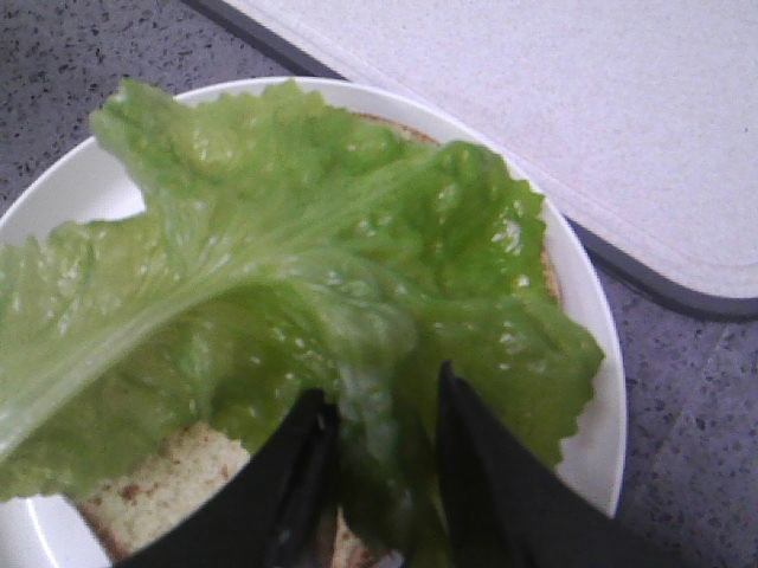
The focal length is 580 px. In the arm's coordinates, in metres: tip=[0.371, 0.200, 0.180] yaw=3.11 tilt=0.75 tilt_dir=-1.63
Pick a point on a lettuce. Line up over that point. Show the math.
Lettuce: pixel (297, 249)
Spot straight below the gripper: (390, 430)
Error right in the image ≈ -0.018 m
Error up in the image ≈ 0.034 m
Image right, in the arm's axes = (cos(yaw), sin(yaw)) = (cos(3.11), sin(3.11)) = (-1.000, 0.032)
Image up, in the arm's axes = (-sin(yaw), cos(yaw)) = (-0.032, -1.000)
Move = error right × image right + error up × image up = -0.018 × (-1.000, 0.032) + 0.034 × (-0.032, -1.000) = (0.017, -0.035) m
Goal = tip + move = (0.371, 0.200) + (0.017, -0.035) = (0.388, 0.165) m
Length of the move = √(0.017² + (-0.035)²) = 0.039 m
Lined up before moving (within 0.02 m)? 0.039 ≥ 0.02, so no
